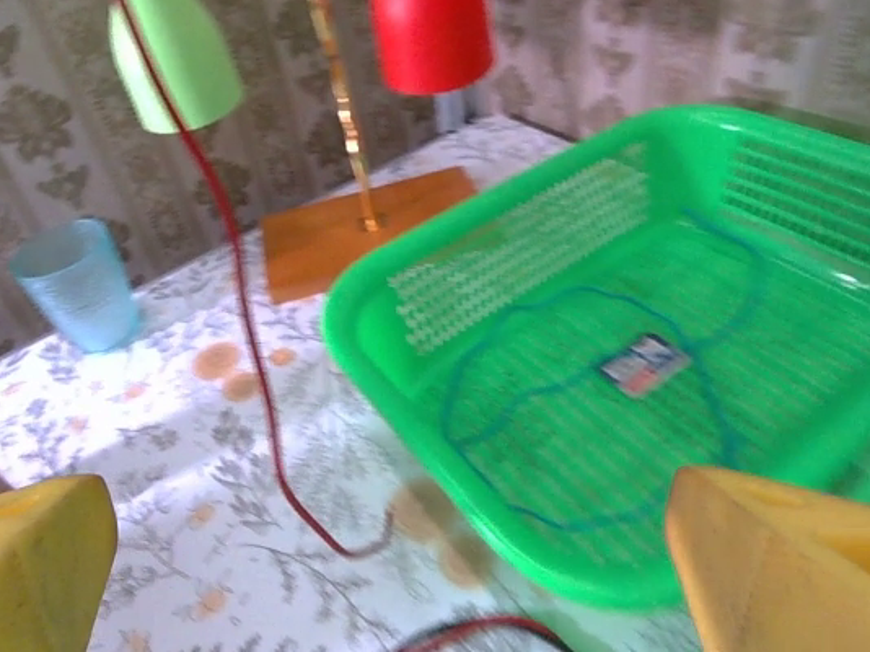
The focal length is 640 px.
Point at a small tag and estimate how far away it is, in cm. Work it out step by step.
Pixel: (650, 359)
Edge pixels: (630, 345), (659, 384)
Size in pixels = sqrt((659 - 630)**2 + (384 - 345)**2) = 49 px
Real size ~ 3.4 cm
Depth = focal length * real size / size in pixels = 640 * 3.4 / 49 = 44.4 cm
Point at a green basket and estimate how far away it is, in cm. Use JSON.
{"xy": [730, 235], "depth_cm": 51.2}
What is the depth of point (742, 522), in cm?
7.6
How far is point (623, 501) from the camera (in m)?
0.359
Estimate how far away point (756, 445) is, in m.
0.371
